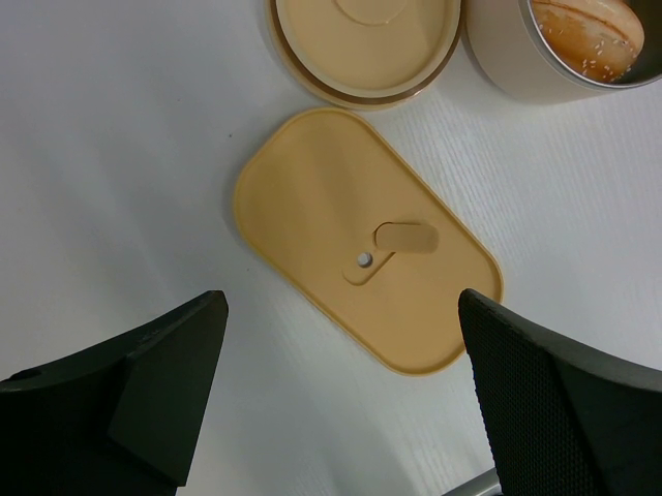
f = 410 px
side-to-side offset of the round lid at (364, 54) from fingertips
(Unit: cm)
That's 1.4 cm right.
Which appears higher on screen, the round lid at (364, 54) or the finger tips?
The round lid at (364, 54) is higher in the image.
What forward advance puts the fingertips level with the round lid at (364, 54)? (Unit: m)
The round lid at (364, 54): 0.155 m.
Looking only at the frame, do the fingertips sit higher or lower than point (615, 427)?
The fingertips are higher in the frame.
